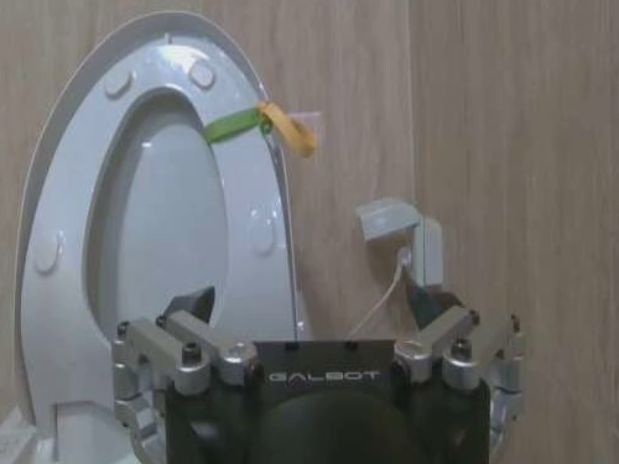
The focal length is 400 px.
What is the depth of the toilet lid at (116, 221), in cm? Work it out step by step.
True size ≈ 37.8 cm
Opposite edges: (19, 231), (287, 206)
Size in the image = √((287 - 19)² + (231 - 206)²) = 269 px
Distance = focal length × true size / size in the image = 400 × 37.8 / 269 = 56.2 cm
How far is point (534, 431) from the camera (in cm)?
51.8
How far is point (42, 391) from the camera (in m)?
0.554
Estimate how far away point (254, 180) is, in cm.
57.3
